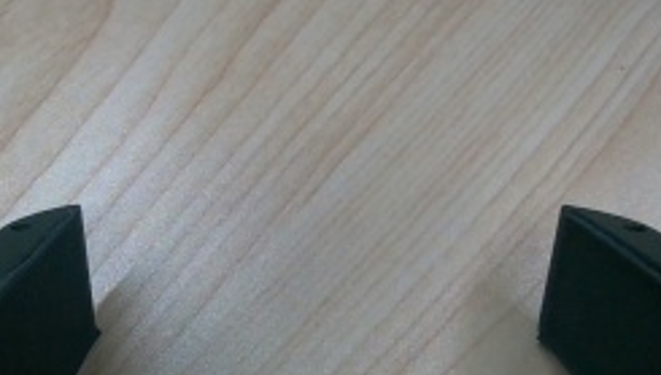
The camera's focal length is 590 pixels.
> At what distance from the camera does the spot at x=63, y=58 appear?
Options: 5.1 inches | 7.2 inches
5.1 inches
> what is distance of the spot at x=597, y=311 to the camera
Options: 5.3 inches | 1.9 inches | 3.2 inches
3.2 inches
> the depth at the spot at x=370, y=343?
Options: 1.8 inches | 6.0 inches | 2.7 inches | 4.0 inches
4.0 inches
> Checking: how far is the spot at x=524, y=316 from my camera right now?
Options: 10.4 inches | 6.6 inches | 16.3 inches | 4.2 inches
4.2 inches
> How far off is the spot at x=384, y=63 from whoever took this picture?
Options: 5.3 inches | 9.2 inches
5.3 inches
> Depth reading at the spot at x=438, y=136?
Options: 17.9 inches | 7.6 inches | 11.7 inches | 5.0 inches
5.0 inches
> The spot at x=52, y=373 is less than 6 inches from camera, true?
Options: No | Yes
Yes
> Could you work out the distance between the spot at x=63, y=58 and the spot at x=438, y=136?
Options: 5.3 inches | 3.3 inches | 13.3 inches | 8.4 inches
3.3 inches
